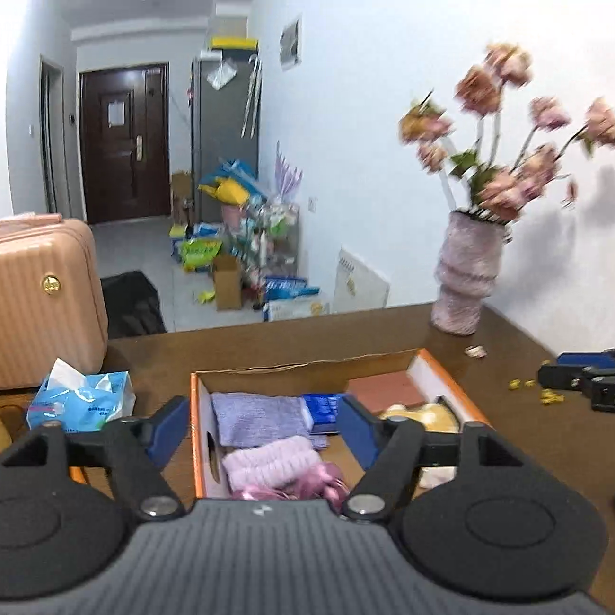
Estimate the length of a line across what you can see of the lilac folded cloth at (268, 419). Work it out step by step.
Actual span ~ 11.7 cm
Edges: (216, 421), (312, 419)
Span in the image = sqrt((312 - 216)**2 + (421 - 419)**2) = 96 px
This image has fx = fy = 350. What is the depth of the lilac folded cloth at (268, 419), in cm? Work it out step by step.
Depth = focal length * actual span / span in the image = 350 * 11.7 / 96 = 42.7 cm
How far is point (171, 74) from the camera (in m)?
3.58
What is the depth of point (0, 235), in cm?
38.8
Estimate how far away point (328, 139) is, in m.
1.58
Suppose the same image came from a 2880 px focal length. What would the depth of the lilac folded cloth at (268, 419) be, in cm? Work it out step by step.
Depth = focal length * actual span / span in the image = 2880 * 11.7 / 96 = 351.0 cm
